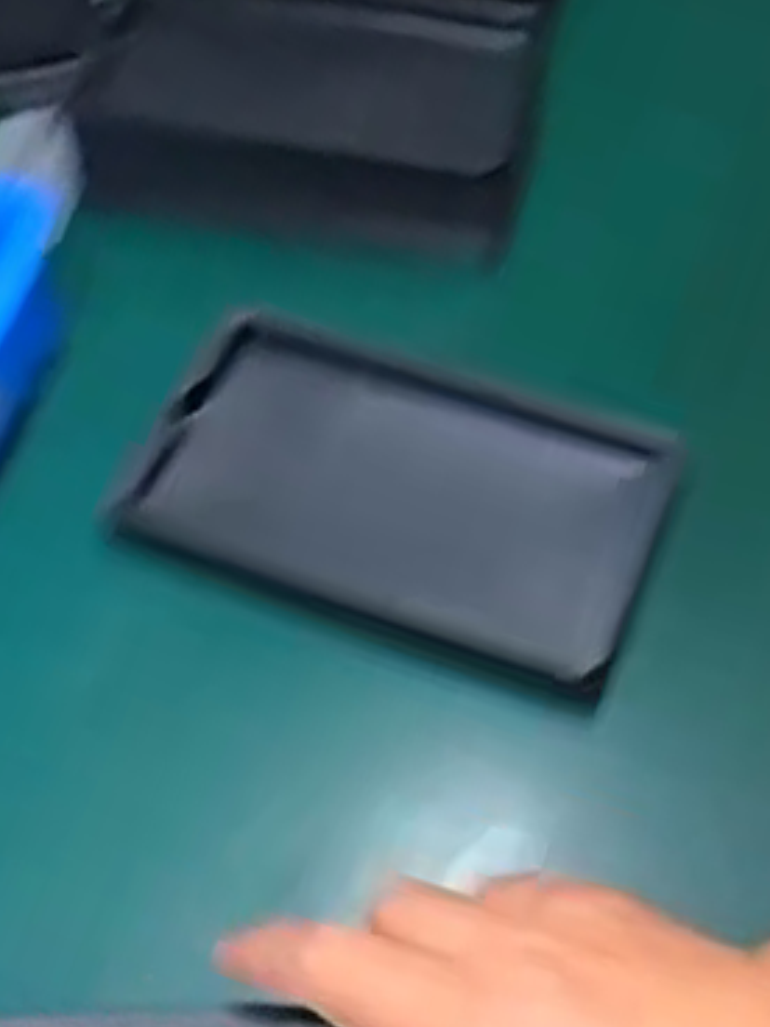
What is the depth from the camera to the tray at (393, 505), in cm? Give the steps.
Edge pixels: (163, 409), (645, 579)
True size parallel to the image plane ≈ 16.2 cm
Size in pixels = √((645 − 163)² + (579 − 409)²) = 511 px
Focal length ≈ 1680 px
Depth = focal length × true size / size in pixels = 1680 × 16.2 / 511 = 53.3 cm
